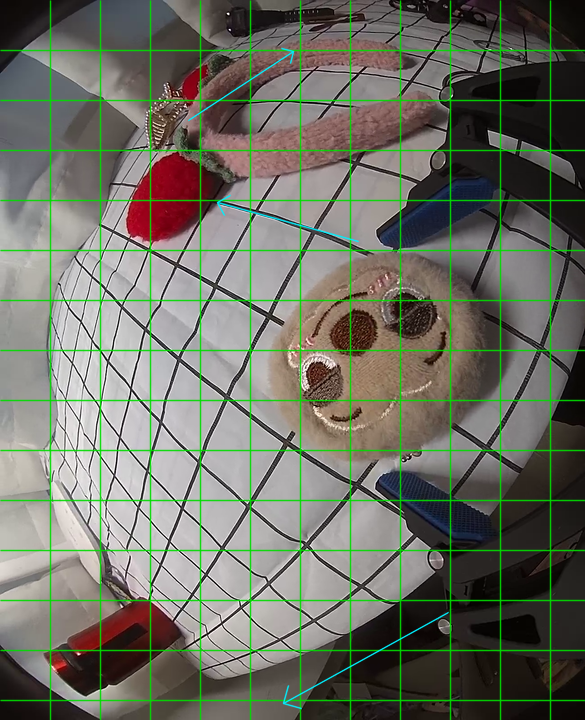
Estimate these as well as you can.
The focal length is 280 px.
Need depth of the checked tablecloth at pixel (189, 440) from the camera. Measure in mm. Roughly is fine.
147
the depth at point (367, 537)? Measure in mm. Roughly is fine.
106
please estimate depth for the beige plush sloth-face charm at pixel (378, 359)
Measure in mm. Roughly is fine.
73
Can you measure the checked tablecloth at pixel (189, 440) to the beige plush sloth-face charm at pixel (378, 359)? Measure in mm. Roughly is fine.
123
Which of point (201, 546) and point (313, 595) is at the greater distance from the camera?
point (201, 546)
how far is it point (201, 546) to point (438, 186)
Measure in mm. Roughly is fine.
226
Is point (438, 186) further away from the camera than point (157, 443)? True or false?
False
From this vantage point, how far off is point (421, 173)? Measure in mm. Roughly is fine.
102
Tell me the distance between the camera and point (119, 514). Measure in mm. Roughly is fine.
185
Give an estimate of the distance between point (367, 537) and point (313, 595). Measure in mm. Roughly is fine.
55
